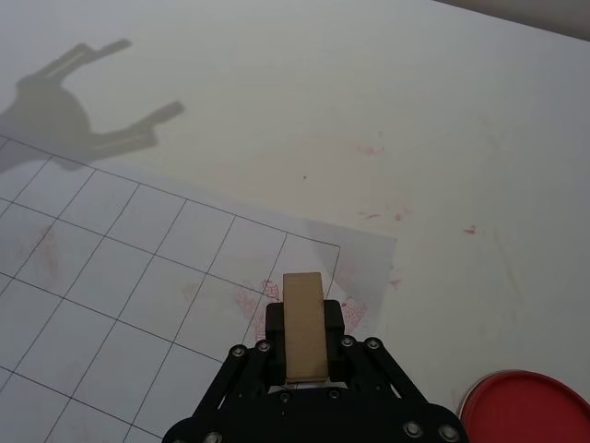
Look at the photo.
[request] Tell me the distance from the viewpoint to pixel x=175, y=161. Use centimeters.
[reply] about 22.3 cm
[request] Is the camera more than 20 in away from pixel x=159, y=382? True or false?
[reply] false
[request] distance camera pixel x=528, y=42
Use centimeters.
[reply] about 27.4 cm
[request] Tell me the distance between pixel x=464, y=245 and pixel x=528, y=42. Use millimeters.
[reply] about 185 mm
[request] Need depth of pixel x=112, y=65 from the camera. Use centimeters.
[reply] about 25.7 cm
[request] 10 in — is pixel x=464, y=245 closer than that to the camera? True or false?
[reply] true
